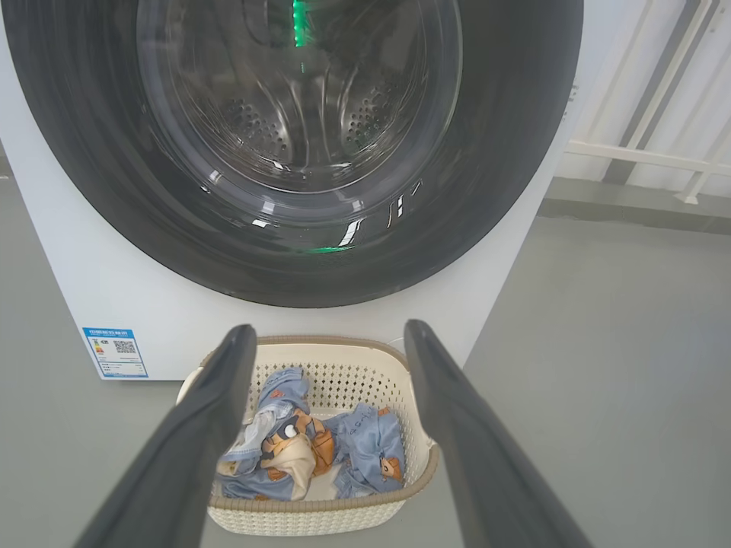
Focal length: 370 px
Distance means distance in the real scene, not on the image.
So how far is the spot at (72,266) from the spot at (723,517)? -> About 0.949 m apart.
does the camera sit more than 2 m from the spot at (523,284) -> No.
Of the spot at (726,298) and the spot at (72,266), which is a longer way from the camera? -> It's the spot at (726,298).
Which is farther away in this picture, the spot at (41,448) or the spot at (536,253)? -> Looks like the spot at (536,253).
